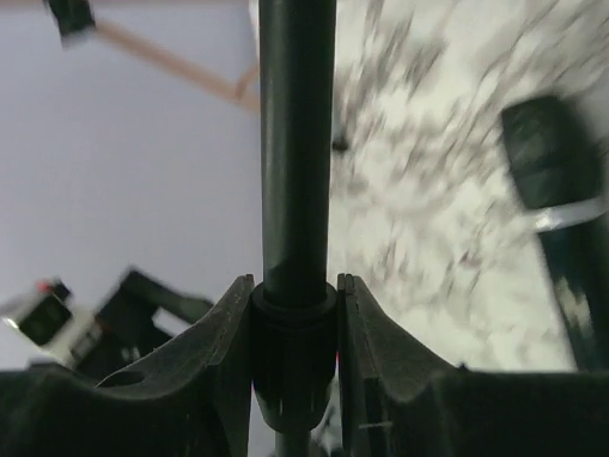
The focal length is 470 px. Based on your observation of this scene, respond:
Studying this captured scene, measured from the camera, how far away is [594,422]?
3.0 cm

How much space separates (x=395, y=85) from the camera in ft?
1.426

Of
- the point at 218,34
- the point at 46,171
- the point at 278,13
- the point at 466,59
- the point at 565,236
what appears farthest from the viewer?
the point at 218,34

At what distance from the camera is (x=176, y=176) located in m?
0.879

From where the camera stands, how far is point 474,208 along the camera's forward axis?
0.358 m

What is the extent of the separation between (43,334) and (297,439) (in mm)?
378

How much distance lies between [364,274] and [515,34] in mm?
365

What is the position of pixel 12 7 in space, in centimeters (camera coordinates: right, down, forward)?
(-51.0, -38.6, 82.5)

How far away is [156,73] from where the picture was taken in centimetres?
88.1

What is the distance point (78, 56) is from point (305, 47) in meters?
0.898

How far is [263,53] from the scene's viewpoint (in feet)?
0.328

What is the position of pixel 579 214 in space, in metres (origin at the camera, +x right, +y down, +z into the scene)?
(0.141, -0.007, 0.233)

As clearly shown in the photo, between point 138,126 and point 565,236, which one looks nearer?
point 565,236

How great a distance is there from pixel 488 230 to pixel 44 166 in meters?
0.765

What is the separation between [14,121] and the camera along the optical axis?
2.680ft

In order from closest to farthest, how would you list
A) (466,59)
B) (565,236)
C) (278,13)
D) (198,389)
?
(198,389), (278,13), (565,236), (466,59)

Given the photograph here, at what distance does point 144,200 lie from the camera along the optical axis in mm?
862

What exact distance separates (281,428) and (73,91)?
0.872 meters

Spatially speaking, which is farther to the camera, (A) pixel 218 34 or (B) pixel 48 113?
(A) pixel 218 34

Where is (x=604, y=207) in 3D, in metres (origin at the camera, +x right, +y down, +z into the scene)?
(0.161, -0.011, 0.243)

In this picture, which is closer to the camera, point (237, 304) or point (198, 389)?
point (198, 389)

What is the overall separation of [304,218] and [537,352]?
0.280 meters

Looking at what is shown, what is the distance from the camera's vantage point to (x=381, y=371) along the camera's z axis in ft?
0.234
